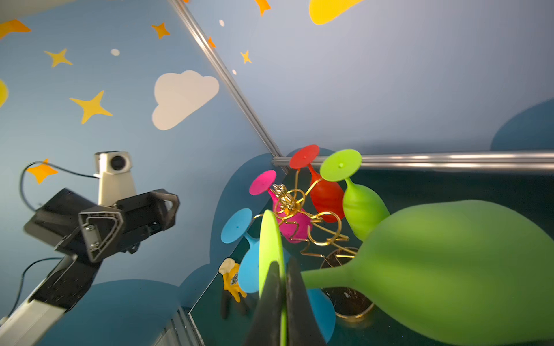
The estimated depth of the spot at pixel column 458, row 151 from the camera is 51.5 cm.
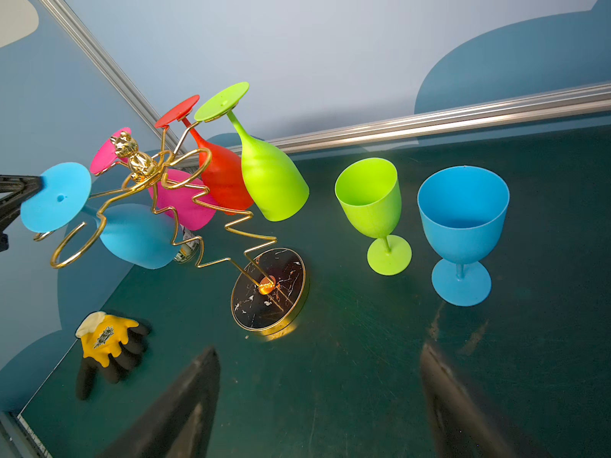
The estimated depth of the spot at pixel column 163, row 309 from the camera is 60.1 cm.
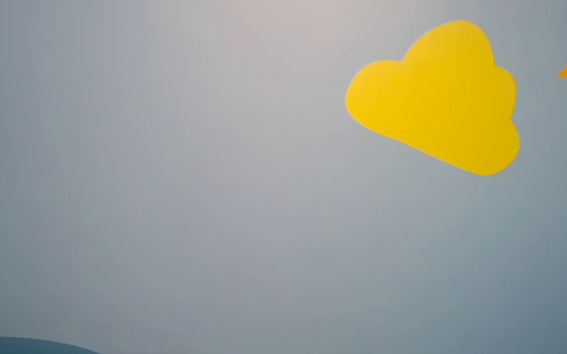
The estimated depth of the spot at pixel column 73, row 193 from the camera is 39.5 cm.
